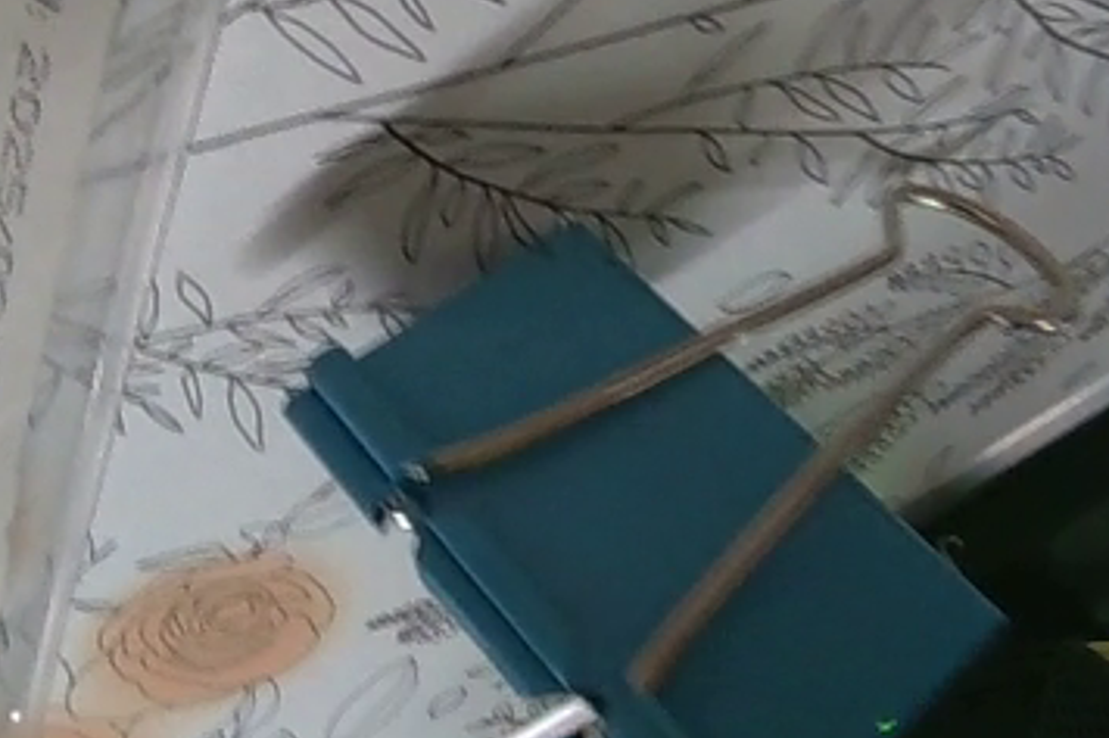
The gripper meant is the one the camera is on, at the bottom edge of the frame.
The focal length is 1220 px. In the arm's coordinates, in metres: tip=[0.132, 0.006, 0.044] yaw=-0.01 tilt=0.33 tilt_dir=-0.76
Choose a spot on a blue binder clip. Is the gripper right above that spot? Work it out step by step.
Blue binder clip: pixel (677, 593)
Going straight down, the gripper lands at: (439, 670)
Gap right in the picture ≈ 0.018 m
Gap up in the picture ≈ 0.008 m
Picture right, in the arm's axes = (cos(yaw), sin(yaw)) = (cos(-0.01), sin(-0.01)) = (1.000, -0.010)
Picture up, in the arm's axes = (-sin(yaw), cos(yaw)) = (0.010, 1.000)
Move = gap right × picture right + gap up × picture up = 0.018 × (1.000, -0.010) + 0.008 × (0.010, 1.000) = (0.018, 0.008) m
Target = tip + move = (0.132, 0.006) + (0.018, 0.008) = (0.150, 0.014) m
Distance to move = √(0.018² + 0.008²) = 0.01970 m
Lined up (within 0.02 m)? 0.01970 < 0.02, so yes
